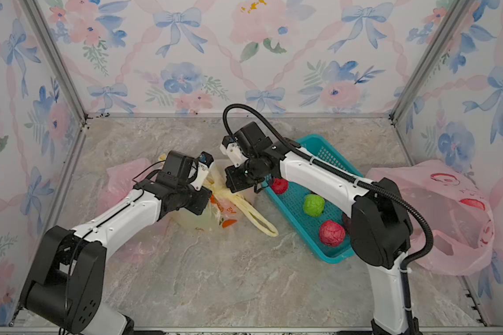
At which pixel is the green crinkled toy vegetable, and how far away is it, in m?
(314, 205), 0.932 m
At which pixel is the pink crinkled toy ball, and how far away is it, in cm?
(332, 233), 87.6 cm
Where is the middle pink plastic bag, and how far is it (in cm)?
(119, 178), 85.6 cm
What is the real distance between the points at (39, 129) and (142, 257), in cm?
50.4
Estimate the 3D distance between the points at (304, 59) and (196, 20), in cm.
37.8
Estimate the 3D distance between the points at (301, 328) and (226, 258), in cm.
24.5
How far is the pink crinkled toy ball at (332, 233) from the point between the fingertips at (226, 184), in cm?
31.0
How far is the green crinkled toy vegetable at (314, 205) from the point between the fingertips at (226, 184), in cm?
25.5
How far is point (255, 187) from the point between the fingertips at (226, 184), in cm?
13.0
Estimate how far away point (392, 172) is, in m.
0.930
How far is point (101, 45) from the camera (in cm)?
104.9
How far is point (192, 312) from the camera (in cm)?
81.3
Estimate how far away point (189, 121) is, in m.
1.222
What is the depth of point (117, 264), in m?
0.883
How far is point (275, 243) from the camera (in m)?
0.926
